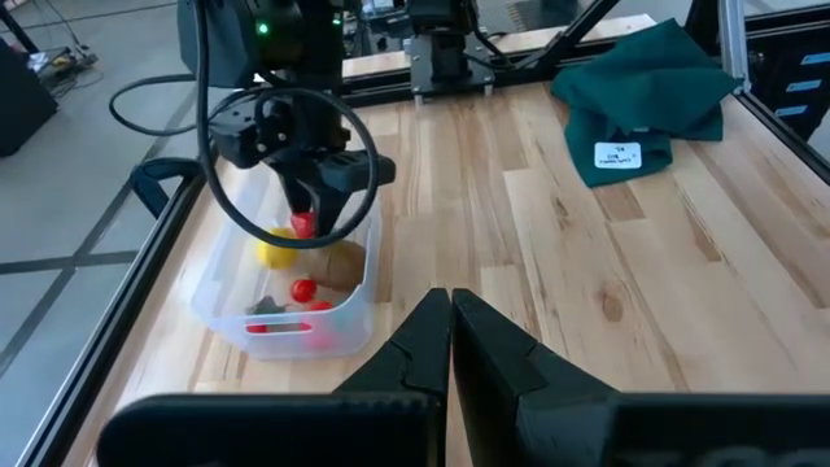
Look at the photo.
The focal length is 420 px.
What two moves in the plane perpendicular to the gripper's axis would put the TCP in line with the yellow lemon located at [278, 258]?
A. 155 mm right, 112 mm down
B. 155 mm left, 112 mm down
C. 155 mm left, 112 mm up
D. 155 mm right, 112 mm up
B
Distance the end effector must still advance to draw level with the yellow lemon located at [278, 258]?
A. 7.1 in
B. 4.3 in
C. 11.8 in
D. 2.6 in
C
